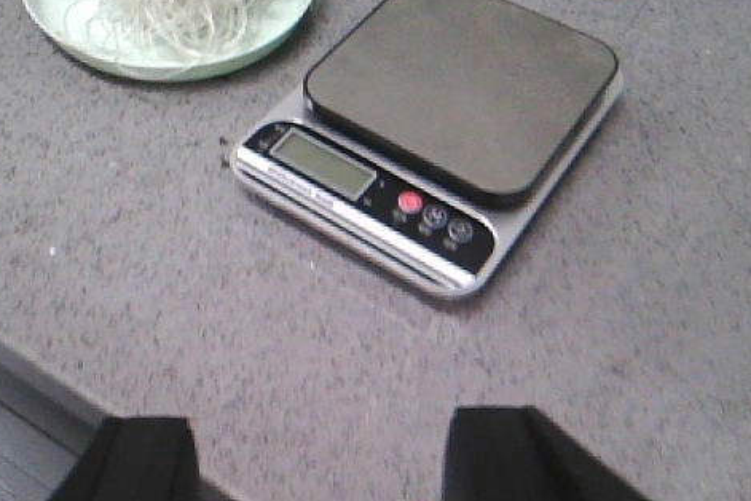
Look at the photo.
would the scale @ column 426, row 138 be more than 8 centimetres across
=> yes
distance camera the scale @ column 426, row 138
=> about 15.8 inches
